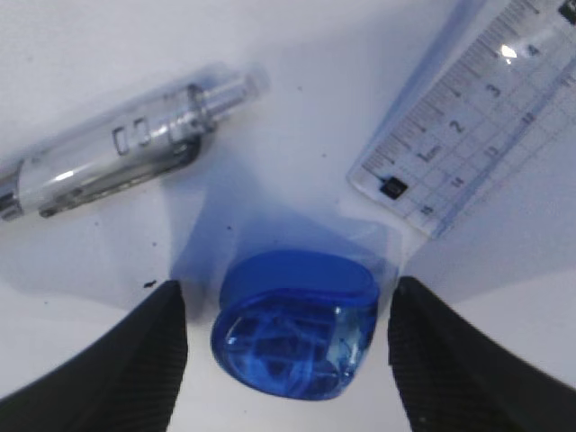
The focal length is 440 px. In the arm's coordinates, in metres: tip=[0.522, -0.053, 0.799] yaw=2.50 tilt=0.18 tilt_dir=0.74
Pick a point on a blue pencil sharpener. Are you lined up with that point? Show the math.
Blue pencil sharpener: at (292, 334)
Spot straight below the gripper: (285, 291)
Offset right in the image ≈ 0.002 m
Offset up in the image ≈ 0.003 m
Image right, in the arm's axes = (cos(yaw), sin(yaw)) = (cos(2.50), sin(2.50)) = (-0.801, 0.598)
Image up, in the arm's axes = (-sin(yaw), cos(yaw)) = (-0.598, -0.801)
Move = offset right · image right + offset up · image up = 0.002 · (-0.801, 0.598) + 0.003 · (-0.598, -0.801) = (-0.003, -0.001) m
Target = tip + move = (0.522, -0.053) + (-0.003, -0.001) = (0.519, -0.054) m
Distance to move = √((-0.003)² + (-0.001)²) = 0.003 m
Lined up (within 0.02 m)? 0.003 < 0.02, so yes
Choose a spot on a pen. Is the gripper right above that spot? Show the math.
Pen: at (127, 157)
Spot straight below the gripper: (285, 291)
Offset right in the image ≈ -0.034 m
Offset up in the image ≈ 0.043 m
Image right, in the arm's axes = (cos(yaw), sin(yaw)) = (cos(2.50), sin(2.50)) = (-0.801, 0.598)
Image up, in the arm's axes = (-sin(yaw), cos(yaw)) = (-0.598, -0.801)
Move = offset right · image right + offset up · image up = -0.034 · (-0.801, 0.598) + 0.043 · (-0.598, -0.801) = (0.002, -0.055) m
Target = tip + move = (0.522, -0.053) + (0.002, -0.055) = (0.524, -0.108) m
Distance to move = √(0.002² + (-0.055)²) = 0.055 m
Lined up (within 0.02 m)? 0.055 ≥ 0.02, so no
